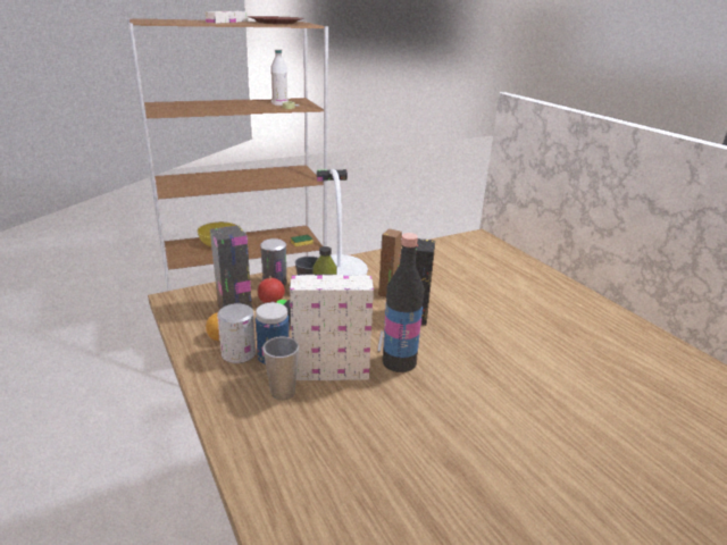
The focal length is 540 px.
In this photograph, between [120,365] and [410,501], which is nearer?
[410,501]

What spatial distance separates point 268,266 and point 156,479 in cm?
112.1

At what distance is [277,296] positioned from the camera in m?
1.362

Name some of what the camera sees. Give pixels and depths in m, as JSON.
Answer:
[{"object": "box", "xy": [332, 326], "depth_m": 1.068}, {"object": "bottle", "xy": [403, 311], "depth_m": 1.090}, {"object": "jar", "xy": [270, 325], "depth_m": 1.114}]

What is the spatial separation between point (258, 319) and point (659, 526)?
31.01 inches

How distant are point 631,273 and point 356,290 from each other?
2.608ft

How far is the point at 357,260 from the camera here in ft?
5.224

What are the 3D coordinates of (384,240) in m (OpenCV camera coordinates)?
(0.053, -0.082, 1.372)

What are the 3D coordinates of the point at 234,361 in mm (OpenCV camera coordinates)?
(-275, 190, 1160)

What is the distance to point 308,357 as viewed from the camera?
109.8 cm

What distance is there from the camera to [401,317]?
1.097 metres

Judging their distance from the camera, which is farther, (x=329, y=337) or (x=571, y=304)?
(x=571, y=304)

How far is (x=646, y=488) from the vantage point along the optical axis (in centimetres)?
90.8

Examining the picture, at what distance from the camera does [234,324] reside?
3.664 ft

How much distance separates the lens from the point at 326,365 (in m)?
1.110

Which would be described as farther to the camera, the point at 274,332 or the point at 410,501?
the point at 274,332

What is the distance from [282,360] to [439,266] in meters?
0.736

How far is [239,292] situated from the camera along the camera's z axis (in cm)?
131.1
